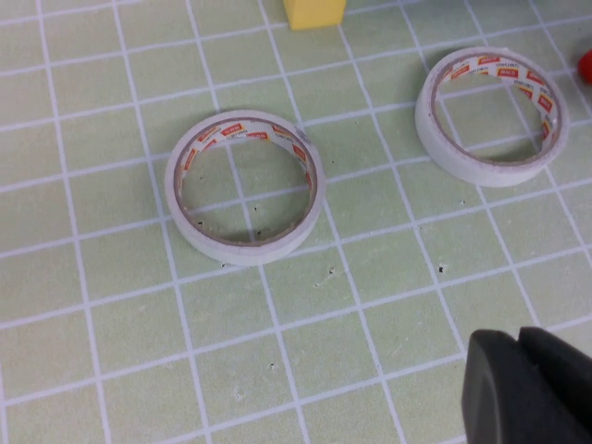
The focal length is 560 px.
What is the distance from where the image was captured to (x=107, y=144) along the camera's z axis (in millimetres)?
381

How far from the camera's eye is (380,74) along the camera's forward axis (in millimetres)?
428

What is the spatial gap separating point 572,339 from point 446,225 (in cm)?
10.5

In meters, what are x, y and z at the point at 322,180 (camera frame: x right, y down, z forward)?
(0.016, -0.032, 0.362)

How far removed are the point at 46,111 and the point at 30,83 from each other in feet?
0.088

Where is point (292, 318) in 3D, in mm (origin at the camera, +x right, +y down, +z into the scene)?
(-3, 54, 343)

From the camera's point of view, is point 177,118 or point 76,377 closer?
point 76,377

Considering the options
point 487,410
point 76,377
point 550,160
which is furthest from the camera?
point 550,160

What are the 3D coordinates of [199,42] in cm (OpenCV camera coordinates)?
(-7.4, -14.2, 42.4)

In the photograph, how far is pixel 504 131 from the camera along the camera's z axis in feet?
1.365

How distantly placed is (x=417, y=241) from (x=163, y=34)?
243 millimetres

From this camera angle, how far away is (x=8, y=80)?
0.395m

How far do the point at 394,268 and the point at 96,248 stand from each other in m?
0.188

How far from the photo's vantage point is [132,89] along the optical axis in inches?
15.81

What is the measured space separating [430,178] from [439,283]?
0.077 metres

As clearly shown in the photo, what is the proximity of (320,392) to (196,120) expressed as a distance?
203 mm

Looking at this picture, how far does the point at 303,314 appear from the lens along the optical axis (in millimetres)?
345

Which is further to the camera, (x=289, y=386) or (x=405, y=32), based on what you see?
(x=405, y=32)

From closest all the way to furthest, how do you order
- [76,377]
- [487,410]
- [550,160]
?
[487,410] → [76,377] → [550,160]

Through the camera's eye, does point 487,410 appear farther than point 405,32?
No

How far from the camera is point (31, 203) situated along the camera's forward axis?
35.8 cm

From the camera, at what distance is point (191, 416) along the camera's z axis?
0.315m

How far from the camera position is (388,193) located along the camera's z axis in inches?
15.18
